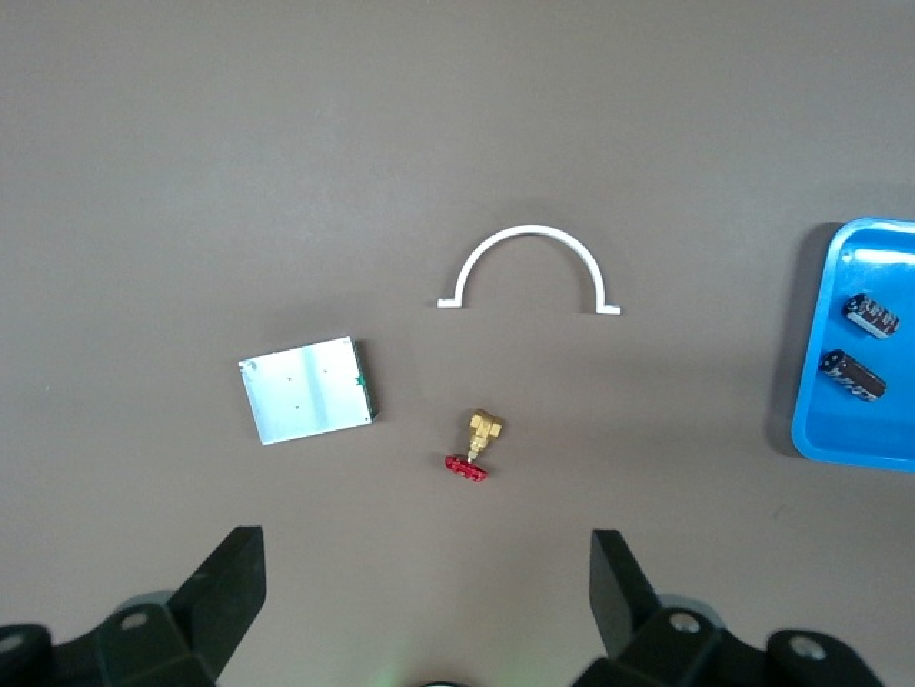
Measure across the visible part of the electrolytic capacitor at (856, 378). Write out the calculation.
Physical size ≈ 6.9 cm
Opposite edges: (825, 355), (880, 396)
Apparent size = √((880 - 825)² + (396 - 355)²) = 69 px
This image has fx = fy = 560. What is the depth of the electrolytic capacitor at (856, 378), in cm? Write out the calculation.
Distance from the camera = focal length × physical size / apparent size = 560 × 6.9 / 69 = 56.0 cm
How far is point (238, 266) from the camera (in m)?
0.632
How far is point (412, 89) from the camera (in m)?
0.596
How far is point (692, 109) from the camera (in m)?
0.587
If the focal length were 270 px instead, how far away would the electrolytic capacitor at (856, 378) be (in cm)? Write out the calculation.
Distance from the camera = focal length × physical size / apparent size = 270 × 6.9 / 69 = 27.0 cm
